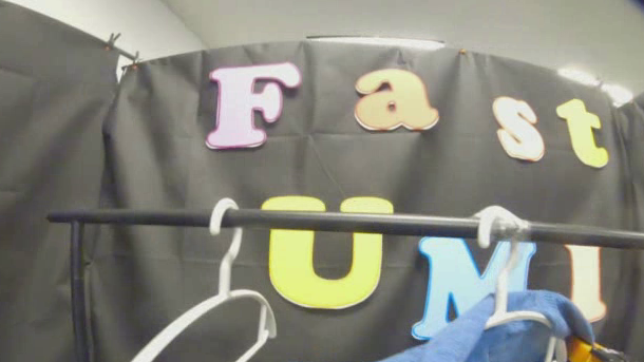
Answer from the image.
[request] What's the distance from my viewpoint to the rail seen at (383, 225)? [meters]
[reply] The depth is 0.279 meters.
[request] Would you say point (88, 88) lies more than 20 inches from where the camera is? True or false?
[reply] true
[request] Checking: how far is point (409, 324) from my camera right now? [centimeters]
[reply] I'd estimate 83.2 centimeters.
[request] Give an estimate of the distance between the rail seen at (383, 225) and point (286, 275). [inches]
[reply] Somewhere around 24.9 inches.
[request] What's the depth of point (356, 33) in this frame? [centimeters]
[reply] I'd estimate 270.2 centimeters.
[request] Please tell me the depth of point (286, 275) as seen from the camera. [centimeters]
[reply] It's 84.7 centimeters away.
